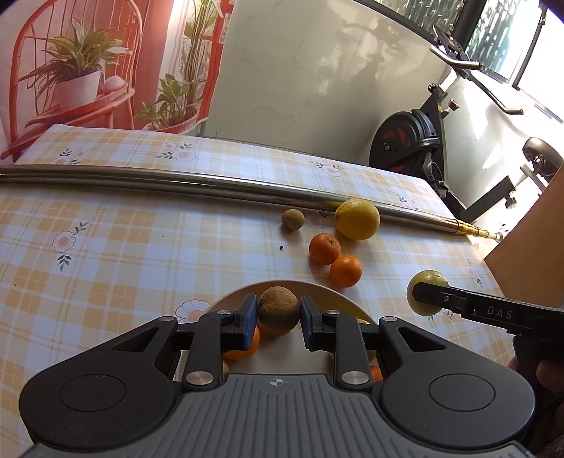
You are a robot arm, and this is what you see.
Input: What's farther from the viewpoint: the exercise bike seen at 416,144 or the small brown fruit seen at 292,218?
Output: the exercise bike
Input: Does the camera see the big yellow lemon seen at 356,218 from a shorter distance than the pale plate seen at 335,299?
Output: no
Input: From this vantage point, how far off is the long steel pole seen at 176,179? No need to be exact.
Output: 0.31 metres
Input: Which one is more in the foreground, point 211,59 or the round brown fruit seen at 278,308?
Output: the round brown fruit seen at 278,308
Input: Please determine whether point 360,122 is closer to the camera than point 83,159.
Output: no
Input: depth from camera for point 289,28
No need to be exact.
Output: 0.99 metres
